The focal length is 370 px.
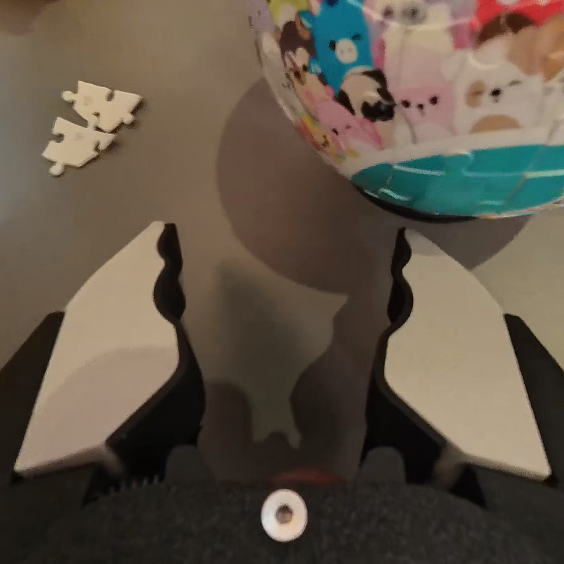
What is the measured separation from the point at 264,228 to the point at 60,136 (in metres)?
0.128

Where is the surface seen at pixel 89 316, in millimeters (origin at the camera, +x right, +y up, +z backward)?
(-43, -7, -86)

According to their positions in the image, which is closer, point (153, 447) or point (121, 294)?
point (153, 447)

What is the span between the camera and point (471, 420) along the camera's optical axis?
6.6cm

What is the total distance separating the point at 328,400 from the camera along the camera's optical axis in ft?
0.470

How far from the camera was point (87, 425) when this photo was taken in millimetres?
66

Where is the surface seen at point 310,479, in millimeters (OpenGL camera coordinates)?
(10, -70, -139)

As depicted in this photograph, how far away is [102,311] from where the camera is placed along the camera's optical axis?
0.287 ft

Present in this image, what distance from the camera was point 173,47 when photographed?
19.5 centimetres

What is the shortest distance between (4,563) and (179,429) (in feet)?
0.094

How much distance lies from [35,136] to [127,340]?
182 millimetres

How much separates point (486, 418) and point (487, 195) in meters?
0.045

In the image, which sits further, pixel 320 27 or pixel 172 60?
pixel 172 60

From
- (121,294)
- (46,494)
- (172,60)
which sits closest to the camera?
(46,494)

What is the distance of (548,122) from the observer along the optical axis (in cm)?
5.9

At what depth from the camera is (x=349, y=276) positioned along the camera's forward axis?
151 millimetres

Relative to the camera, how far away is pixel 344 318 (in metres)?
0.148
